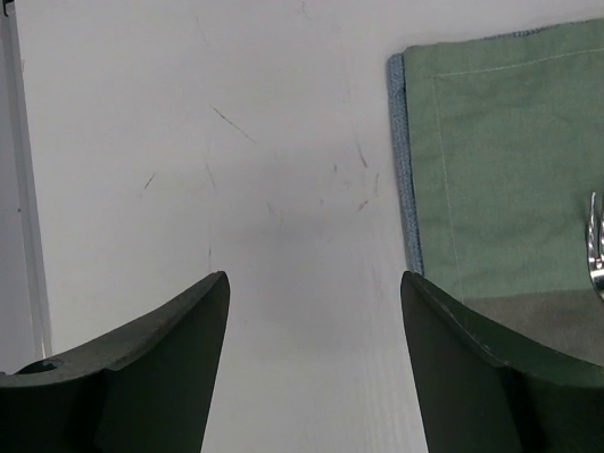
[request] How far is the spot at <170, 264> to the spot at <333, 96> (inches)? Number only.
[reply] 6.6
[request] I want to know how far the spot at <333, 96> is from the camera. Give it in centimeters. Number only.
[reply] 30.0
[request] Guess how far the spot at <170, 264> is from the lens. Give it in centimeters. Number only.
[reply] 33.0
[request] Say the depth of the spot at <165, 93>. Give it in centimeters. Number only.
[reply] 33.6
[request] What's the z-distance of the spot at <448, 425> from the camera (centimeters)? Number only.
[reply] 9.5
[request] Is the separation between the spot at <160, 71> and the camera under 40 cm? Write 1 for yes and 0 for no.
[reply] 1
